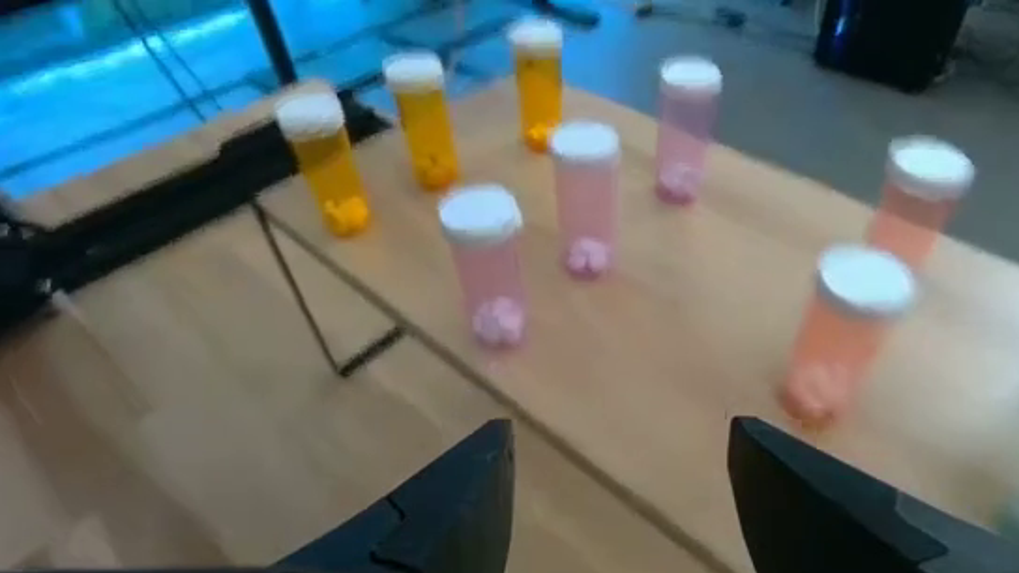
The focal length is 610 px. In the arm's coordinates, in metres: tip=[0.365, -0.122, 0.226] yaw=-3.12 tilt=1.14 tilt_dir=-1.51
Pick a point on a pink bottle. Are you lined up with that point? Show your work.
Pink bottle: pixel (476, 208)
Where the gripper would land if lowered vertically: below the picture
Error right in the picture ≈ -0.045 m
Error up in the picture ≈ 0.108 m
Picture right, in the arm's axes = (cos(yaw), sin(yaw)) = (cos(-3.12), sin(-3.12)) = (-1.000, -0.022)
Picture up, in the arm's axes = (-sin(yaw), cos(yaw)) = (0.022, -1.000)
Move = error right · picture right + error up · picture up = -0.045 · (-1.000, -0.022) + 0.108 · (0.022, -1.000) = (0.047, -0.107) m
Goal = tip + move = (0.365, -0.122) + (0.047, -0.107) = (0.412, -0.229) m
Length of the move = √(0.047² + (-0.107)²) = 0.117 m
Lined up (within 0.02 m)? 0.117 ≥ 0.02, so no
